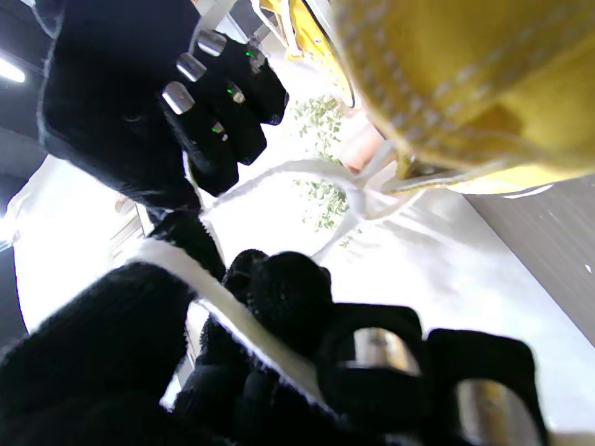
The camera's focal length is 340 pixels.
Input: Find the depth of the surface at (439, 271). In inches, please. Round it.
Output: 18 in
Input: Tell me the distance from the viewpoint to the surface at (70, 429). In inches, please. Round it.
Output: 2 in
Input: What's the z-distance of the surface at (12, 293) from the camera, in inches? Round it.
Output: 85 in
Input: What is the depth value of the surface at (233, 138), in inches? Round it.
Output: 6 in
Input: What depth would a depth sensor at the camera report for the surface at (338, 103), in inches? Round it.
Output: 24 in
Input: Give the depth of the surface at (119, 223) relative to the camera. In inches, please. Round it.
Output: 30 in
